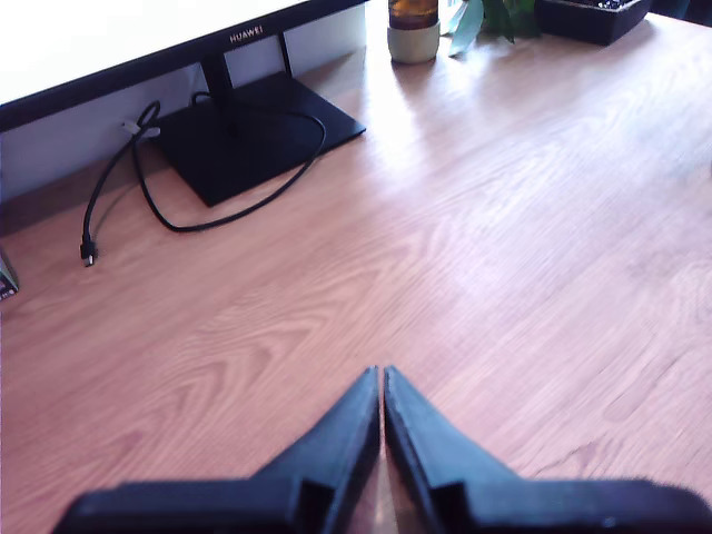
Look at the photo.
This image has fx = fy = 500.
Operator: Looking at this photo, what's the depth of the spot at pixel (446, 218)?
[A] 84.3 cm
[B] 41.9 cm
Robot: [B]
Operator: How far is the spot at pixel (37, 339) from me, looking through this camera?
[A] 5.3 cm
[B] 36.2 cm
[C] 10.0 cm
[D] 19.0 cm
Robot: [B]
Operator: For this image, determine the depth of the spot at pixel (693, 228).
[A] 19.5 cm
[B] 38.6 cm
[C] 9.8 cm
Robot: [B]
